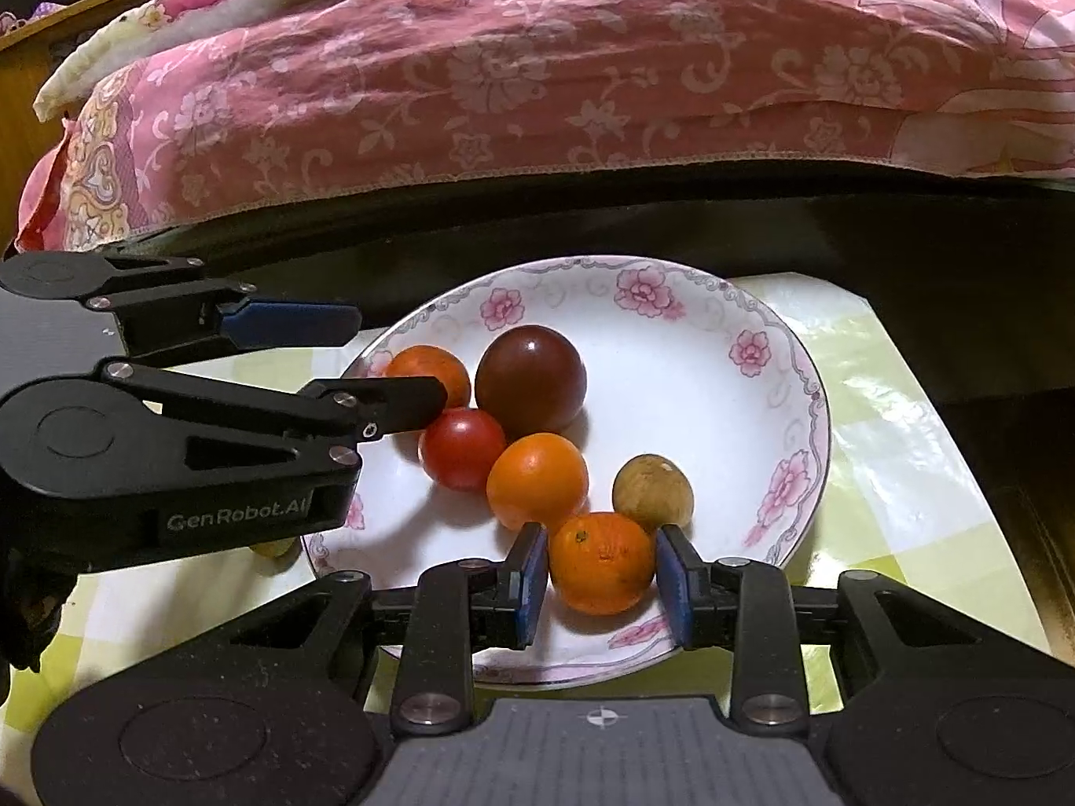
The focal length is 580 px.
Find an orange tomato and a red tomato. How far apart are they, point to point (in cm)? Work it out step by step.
Orange tomato: pixel (538, 479), depth: about 17.8 cm
Red tomato: pixel (460, 447), depth: about 18.8 cm
Offset across the image: about 2.9 cm
Depth offset = 18.8 - 17.8 = 1.0 cm
Distance = sqrt(offset across the image^2 + depth offset^2) = sqrt(2.9^2 + 1.0^2) = 3.1 cm
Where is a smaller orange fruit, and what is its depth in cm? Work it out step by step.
Pixel: (599, 554)
Opposite edges: (601, 512), (601, 615)
Size in pixels = 615 - 512 = 103 px
True size: about 2.9 cm
Depth = focal length * true size / size in pixels = 580 * 2.9 / 103 = 16.3 cm
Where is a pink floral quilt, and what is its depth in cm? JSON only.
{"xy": [634, 53], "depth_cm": 22.0}
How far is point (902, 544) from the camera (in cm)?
17.0
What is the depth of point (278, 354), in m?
0.275
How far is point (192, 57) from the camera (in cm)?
22.1
